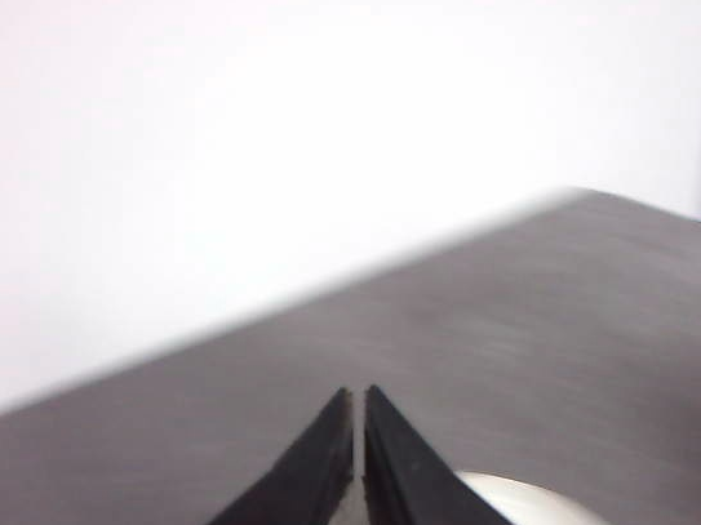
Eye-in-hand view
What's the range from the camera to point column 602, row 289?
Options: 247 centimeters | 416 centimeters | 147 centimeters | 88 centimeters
88 centimeters
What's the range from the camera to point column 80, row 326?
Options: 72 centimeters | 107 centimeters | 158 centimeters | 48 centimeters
72 centimeters
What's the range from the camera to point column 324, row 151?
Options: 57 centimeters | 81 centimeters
81 centimeters
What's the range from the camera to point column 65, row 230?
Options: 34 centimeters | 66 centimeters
66 centimeters
